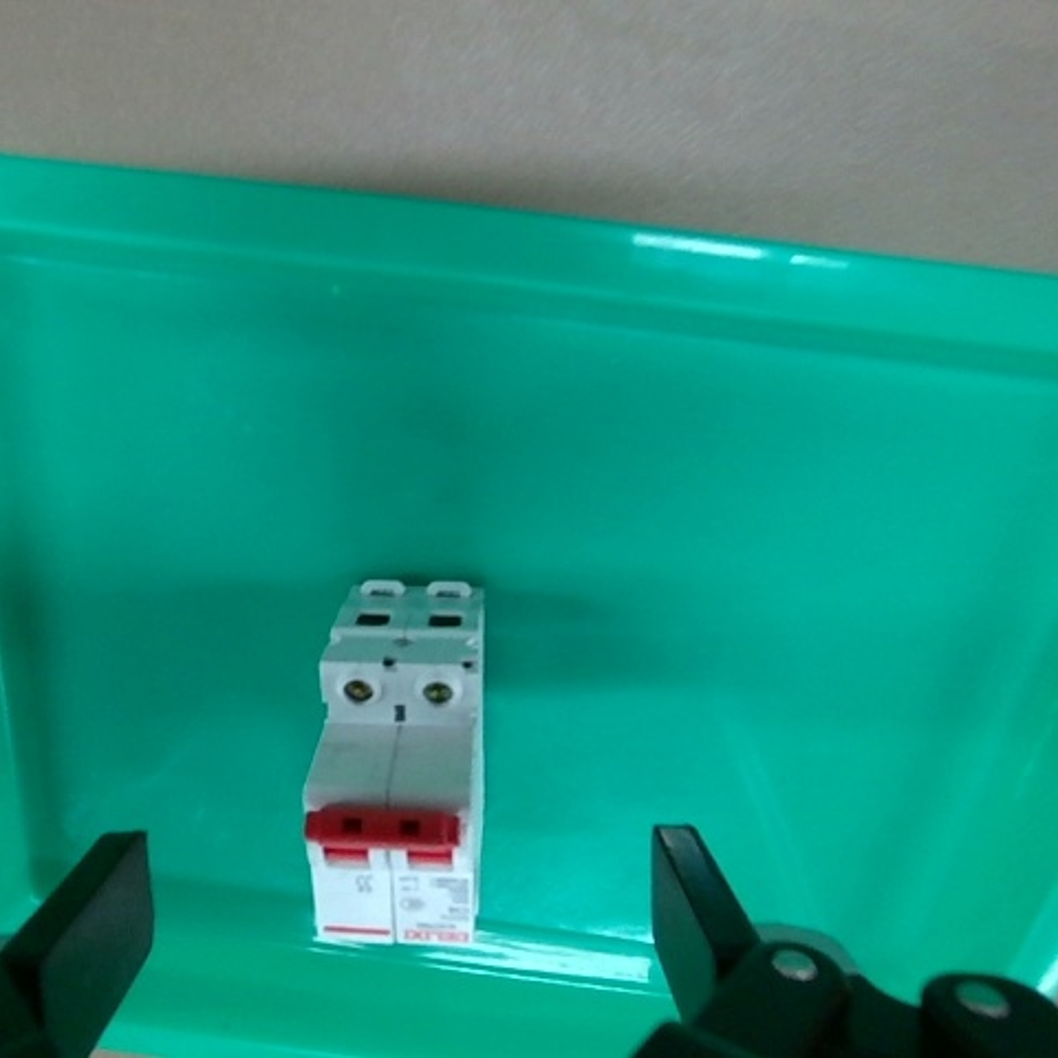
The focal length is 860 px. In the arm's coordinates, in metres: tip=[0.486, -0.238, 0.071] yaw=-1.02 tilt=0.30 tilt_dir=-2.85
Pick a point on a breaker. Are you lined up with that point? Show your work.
Breaker: pixel (395, 772)
Going straight down, the gripper lands at: (409, 797)
Gap right in the image ~ -0.004 m
Gap up in the image ~ 0.000 m
Image right, in the arm's axes = (cos(yaw), sin(yaw)) = (cos(-1.02), sin(-1.02)) = (0.523, -0.852)
Image up, in the arm's axes = (-sin(yaw), cos(yaw)) = (0.852, 0.523)
Move = gap right * image right + gap up * image up = -0.004 * (0.523, -0.852) + 0.000 * (0.852, 0.523) = (-0.002, 0.003) m
Goal = tip + move = (0.486, -0.238) + (-0.002, 0.003) = (0.484, -0.235) m
Length of the move = sqrt((-0.002)**2 + 0.003**2) = 0.004 m
Lined up (within 0.02 m)? 0.004 < 0.02, so yes
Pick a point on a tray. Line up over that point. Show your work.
Tray: pixel (801, 516)
Going straight down, the gripper lands at: (409, 797)
Gap right in the image ~ 0.092 m
Gap up in the image ~ 0.039 m
Image right, in the arm's axes = (cos(yaw), sin(yaw)) = (cos(-1.02), sin(-1.02)) = (0.523, -0.852)
Image up, in the arm's axes = (-sin(yaw), cos(yaw)) = (0.852, 0.523)
Move = gap right * image right + gap up * image up = 0.092 * (0.523, -0.852) + 0.039 * (0.852, 0.523) = (0.081, -0.058) m
Goal = tip + move = (0.486, -0.238) + (0.081, -0.058) = (0.567, -0.296) m
Length of the move = sqrt(0.081**2 + (-0.058)**2) = 0.100 m
Lined up already (within 0.02 m)? 0.100 >= 0.02, so no
